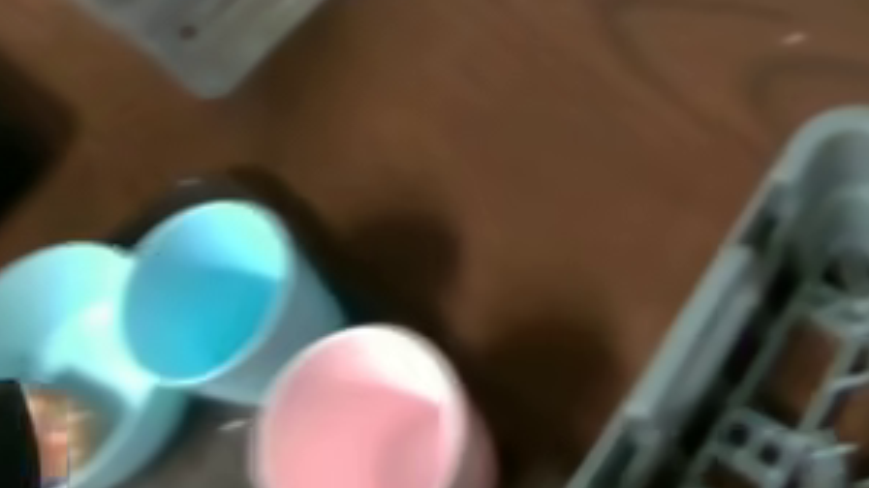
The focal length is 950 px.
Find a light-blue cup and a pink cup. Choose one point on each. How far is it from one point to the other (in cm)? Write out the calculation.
Light-blue cup: at (231, 306), depth ≈ 40.4 cm
Pink cup: at (373, 445), depth ≈ 37.1 cm
Difference in the image plane ≈ 8.2 cm
Depth difference = 40.4 - 37.1 = 3.3 cm
Straight-line distance = √(difference in the image plane² + depth difference²) = √(8.2² + 3.3²) = 8.8 cm
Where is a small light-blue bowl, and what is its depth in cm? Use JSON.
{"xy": [30, 332], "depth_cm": 46.4}
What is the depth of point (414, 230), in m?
0.464
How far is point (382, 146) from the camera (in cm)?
49.4
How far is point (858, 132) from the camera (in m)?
0.329
